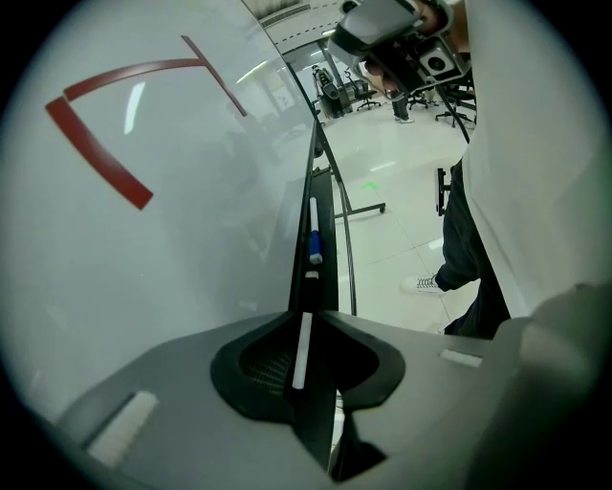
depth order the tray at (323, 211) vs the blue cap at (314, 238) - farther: the tray
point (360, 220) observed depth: 1.201 m
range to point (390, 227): 1.047 m
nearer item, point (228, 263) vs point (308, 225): point (228, 263)
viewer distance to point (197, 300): 0.061 m
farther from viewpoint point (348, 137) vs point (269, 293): point (348, 137)
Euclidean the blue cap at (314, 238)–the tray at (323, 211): 0.053 m
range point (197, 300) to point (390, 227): 1.228 m
